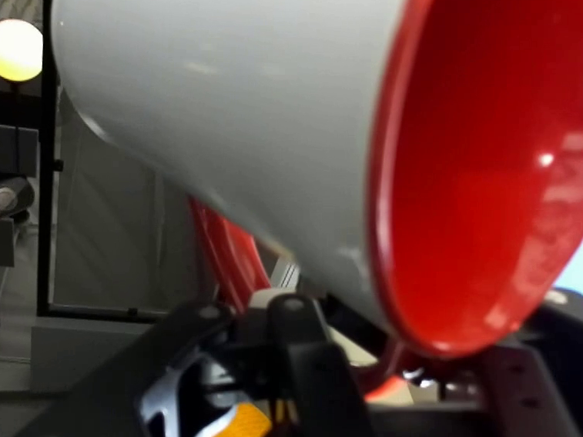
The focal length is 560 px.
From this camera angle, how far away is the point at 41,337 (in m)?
2.11

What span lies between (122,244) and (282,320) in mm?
2443

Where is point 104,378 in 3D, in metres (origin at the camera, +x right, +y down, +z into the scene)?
(-0.033, 0.028, 0.098)

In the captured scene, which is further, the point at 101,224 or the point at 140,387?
the point at 101,224

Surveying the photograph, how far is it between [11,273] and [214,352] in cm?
260.4

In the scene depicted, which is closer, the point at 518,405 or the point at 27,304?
the point at 518,405

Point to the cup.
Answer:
[239,72]

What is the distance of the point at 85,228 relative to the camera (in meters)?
2.36

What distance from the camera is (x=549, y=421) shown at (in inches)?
3.47

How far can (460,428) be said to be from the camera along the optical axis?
0.311 ft

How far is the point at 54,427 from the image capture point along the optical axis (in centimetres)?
8.6

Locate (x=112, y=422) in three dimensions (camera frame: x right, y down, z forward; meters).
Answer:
(-0.028, 0.032, 0.088)

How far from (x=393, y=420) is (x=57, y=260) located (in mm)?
2360

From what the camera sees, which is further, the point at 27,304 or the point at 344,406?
the point at 27,304

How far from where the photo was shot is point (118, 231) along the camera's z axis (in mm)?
2449

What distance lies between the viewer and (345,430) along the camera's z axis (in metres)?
0.08

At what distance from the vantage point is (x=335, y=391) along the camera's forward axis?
92mm
